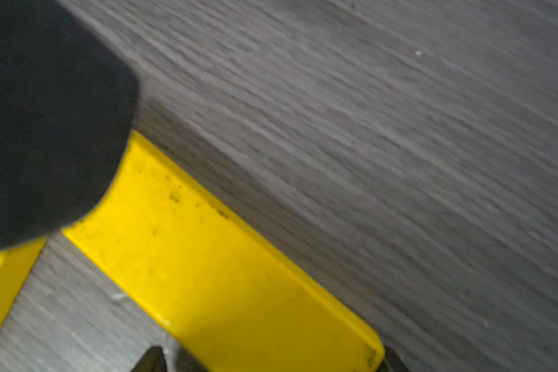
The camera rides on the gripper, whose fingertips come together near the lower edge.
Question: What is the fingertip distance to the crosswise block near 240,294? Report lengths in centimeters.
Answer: 2.2 cm

